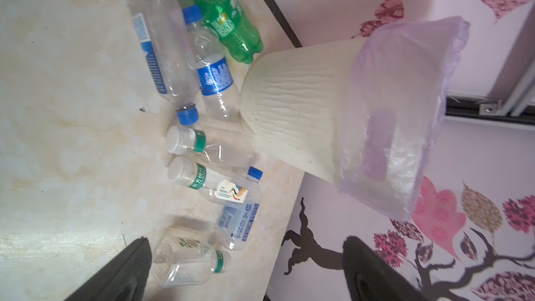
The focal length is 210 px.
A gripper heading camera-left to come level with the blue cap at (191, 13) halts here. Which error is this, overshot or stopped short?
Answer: stopped short
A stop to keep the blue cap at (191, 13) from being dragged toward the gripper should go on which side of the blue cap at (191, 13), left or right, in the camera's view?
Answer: right
